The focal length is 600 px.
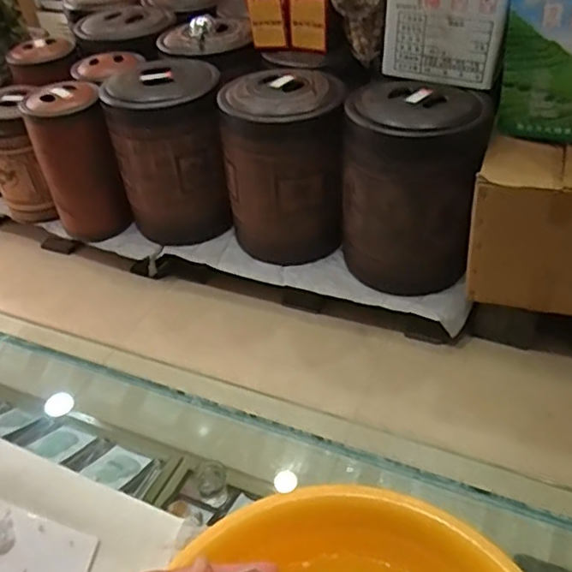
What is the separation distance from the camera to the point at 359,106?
1662 mm

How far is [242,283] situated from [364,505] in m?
1.667

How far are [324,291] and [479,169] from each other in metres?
0.644

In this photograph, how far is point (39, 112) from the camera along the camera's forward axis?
6.326 feet

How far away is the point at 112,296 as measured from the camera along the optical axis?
87.24 inches

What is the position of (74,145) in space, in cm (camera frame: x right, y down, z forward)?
(-71.0, -46.9, 201.3)

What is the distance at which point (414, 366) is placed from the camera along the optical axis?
5.937 feet

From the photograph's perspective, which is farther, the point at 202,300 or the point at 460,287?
the point at 202,300

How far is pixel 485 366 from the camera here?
177.1cm

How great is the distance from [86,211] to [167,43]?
676 millimetres

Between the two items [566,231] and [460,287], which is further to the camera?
[460,287]

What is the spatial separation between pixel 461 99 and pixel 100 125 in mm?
1121

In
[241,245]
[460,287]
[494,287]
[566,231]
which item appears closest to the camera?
[566,231]

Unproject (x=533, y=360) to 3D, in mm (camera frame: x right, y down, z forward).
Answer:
(729, 220, 1765)

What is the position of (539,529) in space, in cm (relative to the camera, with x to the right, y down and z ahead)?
(26.4, 25.3, 62.4)

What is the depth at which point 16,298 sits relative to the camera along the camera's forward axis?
2334 millimetres

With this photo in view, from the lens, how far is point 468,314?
1.800 metres

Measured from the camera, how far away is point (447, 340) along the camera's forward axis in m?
1.838

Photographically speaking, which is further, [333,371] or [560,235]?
[333,371]

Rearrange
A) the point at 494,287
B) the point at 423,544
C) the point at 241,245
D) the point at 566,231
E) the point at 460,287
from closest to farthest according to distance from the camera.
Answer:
the point at 423,544 → the point at 566,231 → the point at 494,287 → the point at 460,287 → the point at 241,245

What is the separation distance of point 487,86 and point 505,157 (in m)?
0.227

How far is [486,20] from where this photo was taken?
1537mm

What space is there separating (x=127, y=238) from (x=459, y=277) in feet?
3.897
